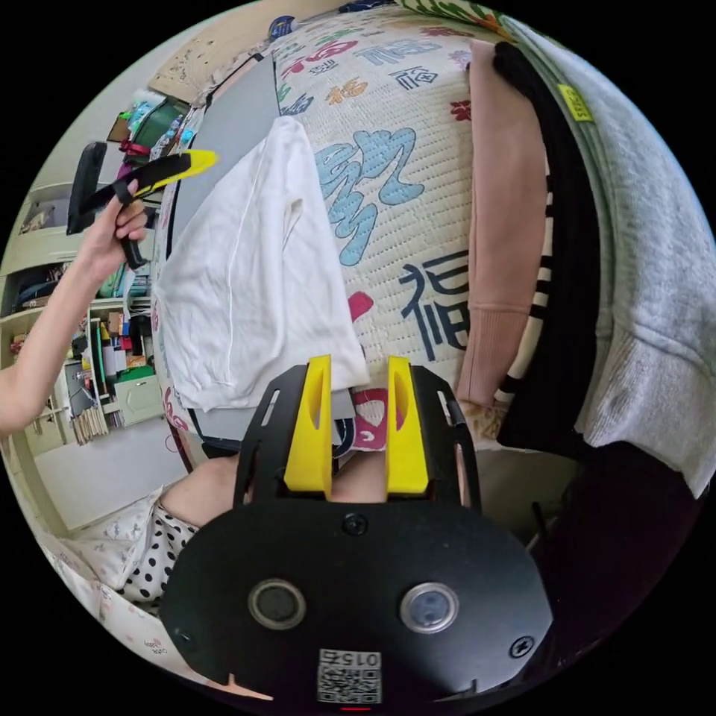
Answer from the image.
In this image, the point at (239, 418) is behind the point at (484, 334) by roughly 20 cm.
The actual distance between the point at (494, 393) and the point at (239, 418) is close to 40 cm.
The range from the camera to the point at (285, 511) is 5 cm.
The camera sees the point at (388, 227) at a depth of 20 cm.
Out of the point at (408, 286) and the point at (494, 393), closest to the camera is the point at (494, 393).
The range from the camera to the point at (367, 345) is 23 cm.
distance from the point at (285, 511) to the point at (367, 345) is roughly 20 cm
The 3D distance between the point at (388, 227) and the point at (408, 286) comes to 7 cm.
